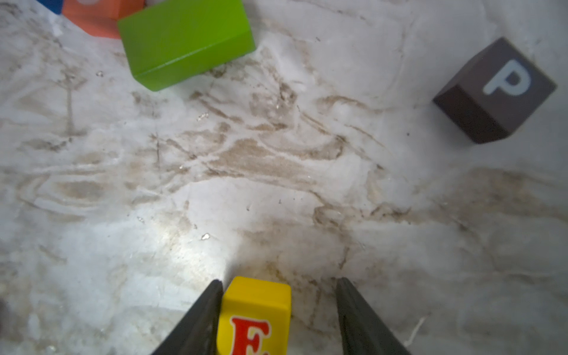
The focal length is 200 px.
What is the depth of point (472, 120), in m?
0.090
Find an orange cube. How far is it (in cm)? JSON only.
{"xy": [95, 15], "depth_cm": 9.8}
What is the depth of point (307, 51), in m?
0.104
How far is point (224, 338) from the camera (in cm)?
7.8
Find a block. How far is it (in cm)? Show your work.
Location: (253, 329)
Endpoints: (220, 314), (289, 323)
Apparent size = √((289 - 220)² + (323 - 314)²) = 70 px
Physical size ≈ 2.8 cm
Depth = focal length × physical size / apparent size = 200 × 2.8 / 70 = 8.0 cm
